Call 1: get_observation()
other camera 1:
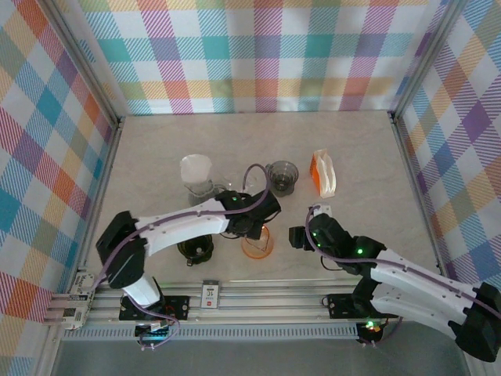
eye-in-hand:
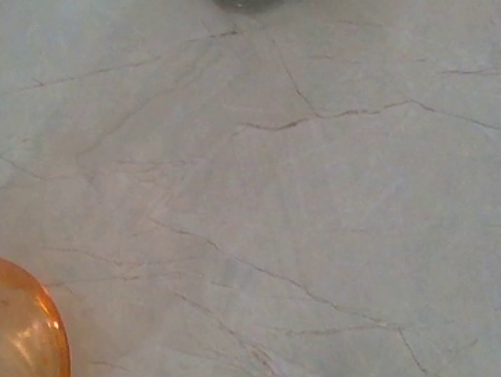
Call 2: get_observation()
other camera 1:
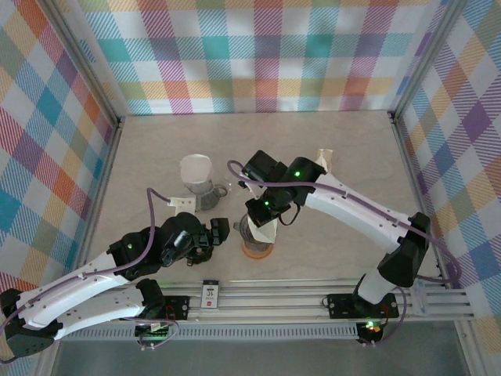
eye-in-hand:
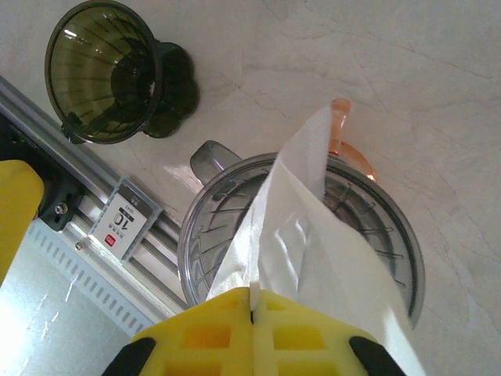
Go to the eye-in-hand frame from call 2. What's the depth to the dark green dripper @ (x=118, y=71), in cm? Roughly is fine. 28 cm
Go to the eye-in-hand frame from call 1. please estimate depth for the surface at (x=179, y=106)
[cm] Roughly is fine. 24 cm
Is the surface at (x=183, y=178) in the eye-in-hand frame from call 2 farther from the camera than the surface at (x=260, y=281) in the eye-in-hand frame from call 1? yep
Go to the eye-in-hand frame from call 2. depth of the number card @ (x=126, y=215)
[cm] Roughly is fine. 33 cm
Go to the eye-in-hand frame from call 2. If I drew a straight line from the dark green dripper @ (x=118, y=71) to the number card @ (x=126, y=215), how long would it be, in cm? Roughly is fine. 15 cm
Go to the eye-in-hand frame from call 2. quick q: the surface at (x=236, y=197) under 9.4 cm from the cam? nope
